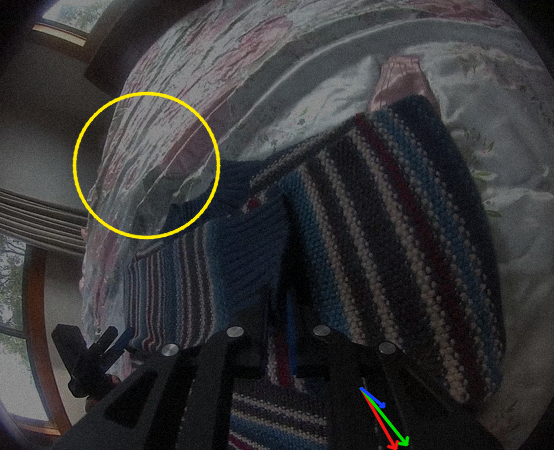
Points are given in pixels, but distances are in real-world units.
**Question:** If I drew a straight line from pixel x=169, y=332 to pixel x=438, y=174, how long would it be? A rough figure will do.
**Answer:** 297 millimeters.

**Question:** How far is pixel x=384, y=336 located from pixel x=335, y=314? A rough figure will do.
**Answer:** 32 millimeters.

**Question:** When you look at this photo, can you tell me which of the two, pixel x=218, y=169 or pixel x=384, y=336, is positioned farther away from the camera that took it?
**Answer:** Pixel x=218, y=169.

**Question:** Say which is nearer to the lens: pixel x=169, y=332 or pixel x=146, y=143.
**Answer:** Pixel x=169, y=332.

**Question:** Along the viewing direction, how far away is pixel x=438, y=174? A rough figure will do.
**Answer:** 81 millimeters.

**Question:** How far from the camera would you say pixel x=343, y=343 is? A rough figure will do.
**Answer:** 72 millimeters.

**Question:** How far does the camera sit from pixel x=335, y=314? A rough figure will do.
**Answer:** 113 millimeters.

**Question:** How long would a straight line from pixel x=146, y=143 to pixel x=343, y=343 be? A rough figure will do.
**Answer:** 622 millimeters.

